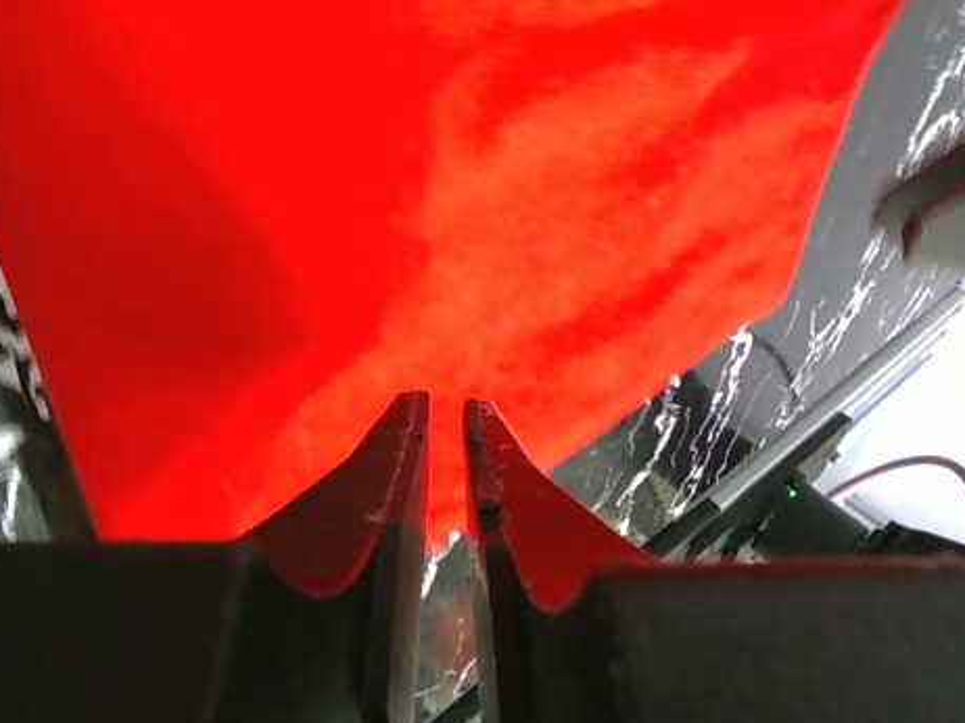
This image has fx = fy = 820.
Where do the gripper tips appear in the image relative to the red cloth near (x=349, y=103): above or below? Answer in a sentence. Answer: The gripper tips appear below the red cloth near (x=349, y=103) in the image.
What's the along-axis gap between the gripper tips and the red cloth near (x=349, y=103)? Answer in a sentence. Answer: Projected onto the approach axis, the distance from the fingertips to the red cloth near (x=349, y=103) comes to 1.4 in.
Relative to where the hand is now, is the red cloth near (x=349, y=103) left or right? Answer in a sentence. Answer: The red cloth near (x=349, y=103) lies to the gripper's left.
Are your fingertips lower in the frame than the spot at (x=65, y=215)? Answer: Yes.
